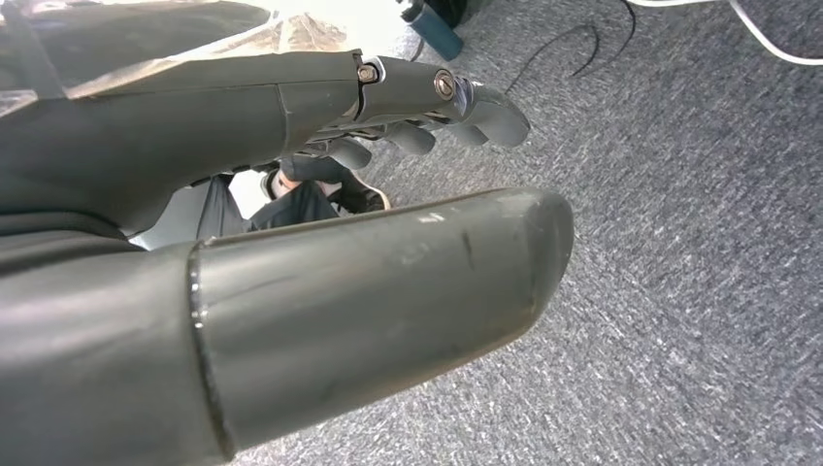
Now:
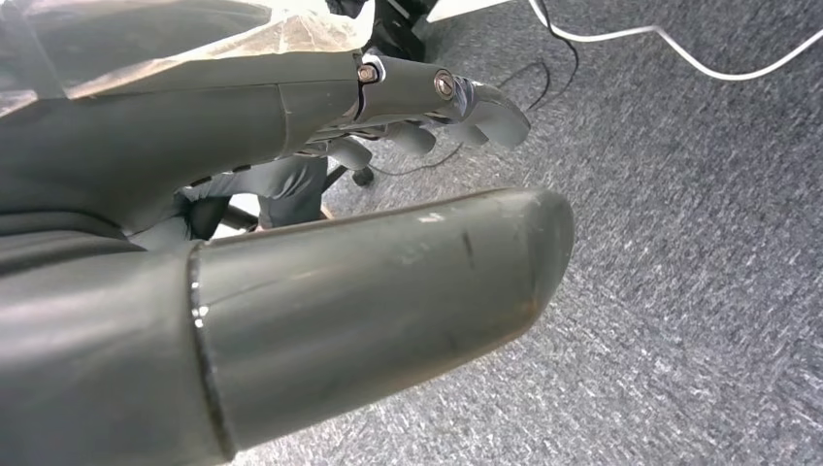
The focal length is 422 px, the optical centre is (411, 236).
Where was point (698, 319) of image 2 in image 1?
[722, 316]
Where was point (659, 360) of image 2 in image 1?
[674, 351]
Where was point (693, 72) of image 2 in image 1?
[760, 51]
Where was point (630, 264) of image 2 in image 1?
[658, 251]
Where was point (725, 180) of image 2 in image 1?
[776, 174]
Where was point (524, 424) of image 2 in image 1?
[526, 396]
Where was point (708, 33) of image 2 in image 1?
[786, 8]
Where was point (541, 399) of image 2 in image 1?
[546, 374]
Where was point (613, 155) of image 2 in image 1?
[657, 135]
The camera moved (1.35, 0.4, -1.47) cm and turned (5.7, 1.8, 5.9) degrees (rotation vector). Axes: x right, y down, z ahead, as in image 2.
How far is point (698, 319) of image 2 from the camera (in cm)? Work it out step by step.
Match in image 1: (722, 316)
Lens distortion: small
Without the rotation = (722, 316) rotated by (-5.7, -1.8, -5.9) degrees = (717, 326)
Shift in x = 717 - 698 = 19 px
Pixels from centre = 717 - 411 = 306 px
Depth = (focal length · move right - pixels from centre · move ahead) / shift = (422 · 1.35 - 306 · (-1.47)) / 19 = (569.7 - (-449.82)) / 19 = 1019.52 / 19 = 53.7 cm
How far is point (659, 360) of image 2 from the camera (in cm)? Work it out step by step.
Match in image 1: (674, 351)
Lens distortion: small
Without the rotation = (674, 351) rotated by (-5.7, -1.8, -5.9) degrees = (676, 367)
Shift in x = 676 - 659 = 17 px
Pixels from centre = 676 - 411 = 265 px
Depth = (focal length · move right - pixels from centre · move ahead) / shift = (422 · 1.35 - 265 · (-1.47)) / 17 = (569.7 - (-389.55)) / 17 = 959.25 / 17 = 56.4 cm
